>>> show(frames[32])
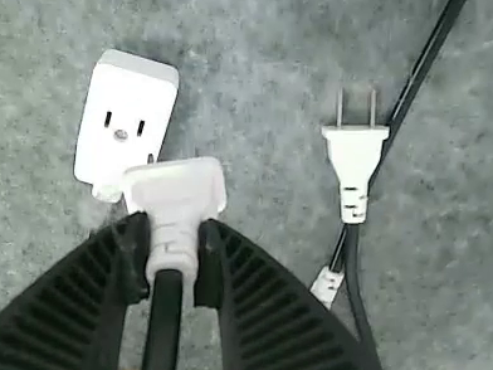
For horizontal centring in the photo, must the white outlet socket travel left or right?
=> Right.
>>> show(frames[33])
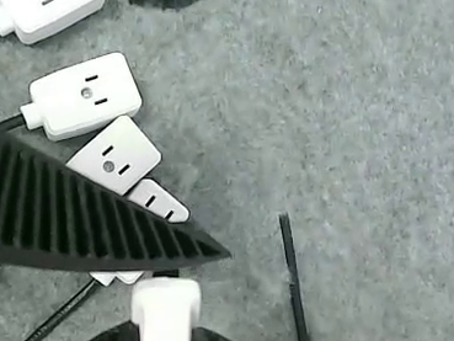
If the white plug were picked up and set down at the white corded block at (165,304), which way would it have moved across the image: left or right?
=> Right.
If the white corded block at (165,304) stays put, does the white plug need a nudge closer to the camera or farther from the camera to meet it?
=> Closer.
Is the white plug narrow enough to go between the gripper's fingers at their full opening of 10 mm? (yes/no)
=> No.
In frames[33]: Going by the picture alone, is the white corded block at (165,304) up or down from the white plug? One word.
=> Down.
